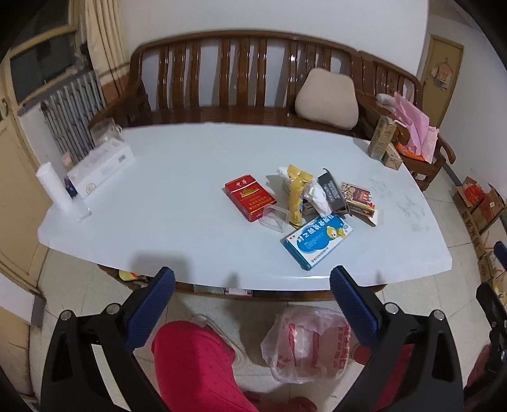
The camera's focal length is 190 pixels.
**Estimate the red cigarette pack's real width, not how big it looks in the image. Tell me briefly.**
About 6.3 cm across.

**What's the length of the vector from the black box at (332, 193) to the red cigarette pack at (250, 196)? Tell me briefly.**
Just about 14.5 cm.

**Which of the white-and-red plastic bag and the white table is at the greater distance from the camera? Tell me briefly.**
Probably the white-and-red plastic bag.

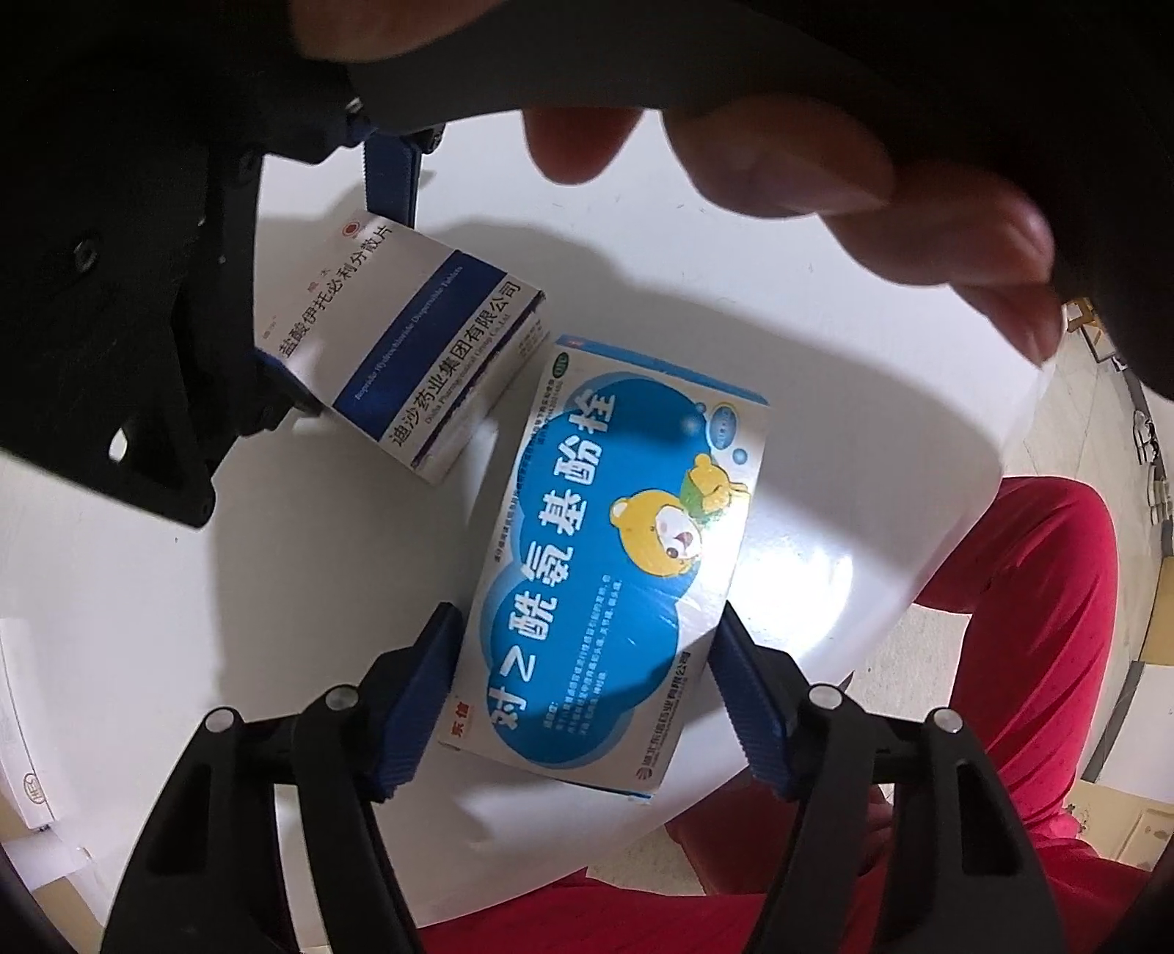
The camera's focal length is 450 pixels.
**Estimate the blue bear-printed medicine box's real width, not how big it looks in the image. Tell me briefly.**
About 5.8 cm across.

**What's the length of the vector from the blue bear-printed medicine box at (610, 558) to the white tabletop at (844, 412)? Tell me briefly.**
Just about 10.2 cm.

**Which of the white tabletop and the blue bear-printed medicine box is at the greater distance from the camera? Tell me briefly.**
Probably the white tabletop.

